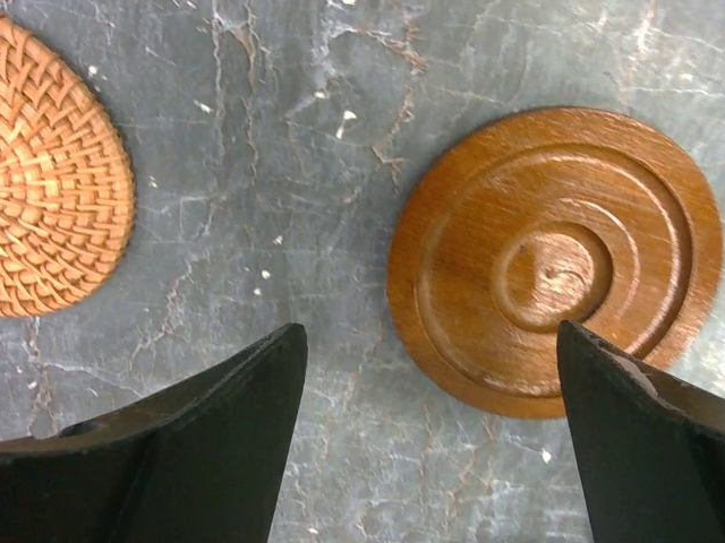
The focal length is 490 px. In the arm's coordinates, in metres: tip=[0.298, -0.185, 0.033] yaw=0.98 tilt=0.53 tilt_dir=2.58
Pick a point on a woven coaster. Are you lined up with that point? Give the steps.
Woven coaster: at (39, 170)
Where the gripper would land: (430, 313)
Offset right in the image ≈ -0.119 m
Offset up in the image ≈ 0.048 m
Image right, in the arm's axes = (cos(yaw), sin(yaw)) = (cos(0.98), sin(0.98)) = (0.557, 0.830)
Image up, in the arm's axes = (-sin(yaw), cos(yaw)) = (-0.830, 0.557)
Move = offset right × image right + offset up × image up = -0.119 × (0.557, 0.830) + 0.048 × (-0.830, 0.557) = (-0.106, -0.072) m
Target = tip + move = (0.298, -0.185) + (-0.106, -0.072) = (0.192, -0.257) m
Length of the move = √((-0.106)² + (-0.072)²) = 0.128 m
Lined up (within 0.02 m)? 0.128 ≥ 0.02, so no
